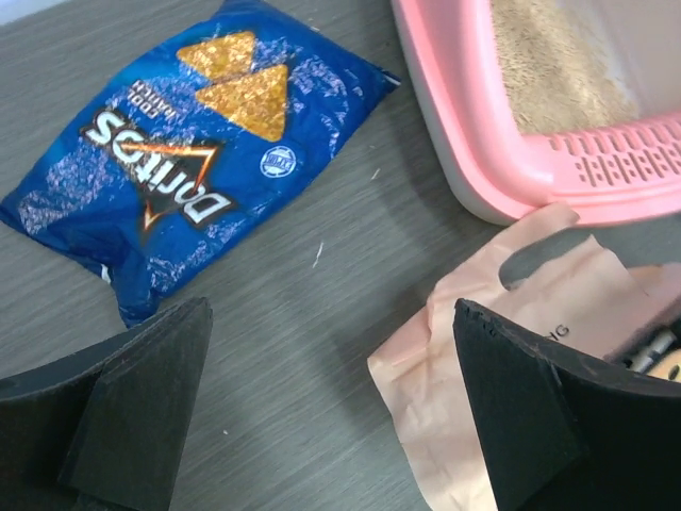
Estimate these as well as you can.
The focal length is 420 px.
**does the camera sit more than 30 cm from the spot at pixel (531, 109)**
yes

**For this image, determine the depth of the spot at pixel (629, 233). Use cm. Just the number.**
39.1

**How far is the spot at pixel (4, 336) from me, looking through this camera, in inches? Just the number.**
12.7

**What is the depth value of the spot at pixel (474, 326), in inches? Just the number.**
5.1

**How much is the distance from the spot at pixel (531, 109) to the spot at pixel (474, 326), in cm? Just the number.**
35.2

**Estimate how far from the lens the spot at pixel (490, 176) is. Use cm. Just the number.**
29.0

